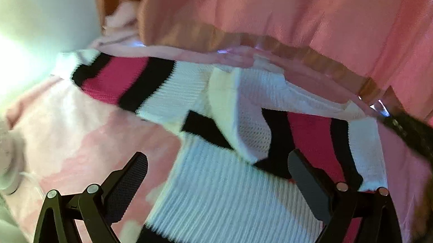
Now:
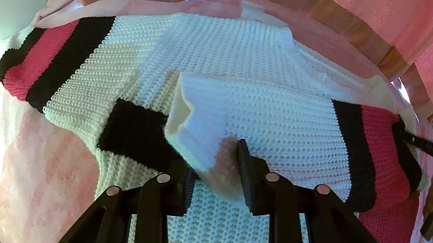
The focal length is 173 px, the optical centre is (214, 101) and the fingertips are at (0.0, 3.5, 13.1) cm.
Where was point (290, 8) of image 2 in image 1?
[287, 58]
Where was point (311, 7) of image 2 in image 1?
[302, 56]
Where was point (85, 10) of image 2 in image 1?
[148, 50]
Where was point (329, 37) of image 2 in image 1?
[315, 76]
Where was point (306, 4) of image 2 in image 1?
[299, 54]
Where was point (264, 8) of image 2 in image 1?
[269, 59]
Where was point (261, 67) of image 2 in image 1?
[264, 98]
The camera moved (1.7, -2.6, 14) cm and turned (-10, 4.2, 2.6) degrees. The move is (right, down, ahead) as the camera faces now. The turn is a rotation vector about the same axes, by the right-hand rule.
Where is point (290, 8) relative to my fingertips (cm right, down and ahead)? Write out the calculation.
Same point in image 1: (287, 58)
Lens distortion: too large to triangulate
Estimated depth ≈ 23.3 cm
Right of the camera ≈ 12.3 cm
Down from the camera ≈ -15.1 cm
From the fingertips = (right, down, depth) - fingertips = (12.3, -15.1, 23.3) - (0.0, 3.5, 13.1) = (12.3, -18.6, 10.2) cm
Would closing now pinch that exact spot? no
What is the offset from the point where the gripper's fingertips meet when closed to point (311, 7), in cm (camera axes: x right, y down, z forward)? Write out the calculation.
Same point in image 1: (302, 56)
Lens distortion: too large to triangulate
Estimated depth ≈ 22.0 cm
Right of the camera ≈ 15.7 cm
Down from the camera ≈ -15.3 cm
From the fingertips = (right, down, depth) - fingertips = (15.7, -15.3, 22.0) - (0.0, 3.5, 13.1) = (15.7, -18.8, 8.9) cm
Would closing now pinch that exact spot? no
